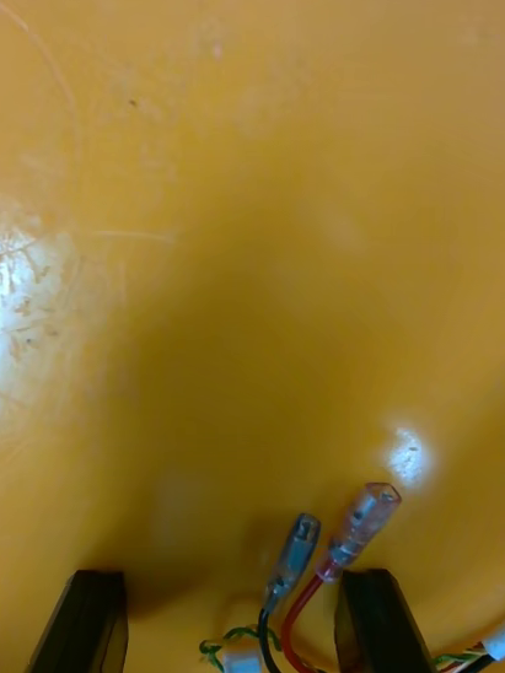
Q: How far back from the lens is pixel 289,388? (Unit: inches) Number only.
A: 3.0
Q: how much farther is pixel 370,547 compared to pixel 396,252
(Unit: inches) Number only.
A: 0.9
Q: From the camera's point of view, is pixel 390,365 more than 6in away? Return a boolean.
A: False
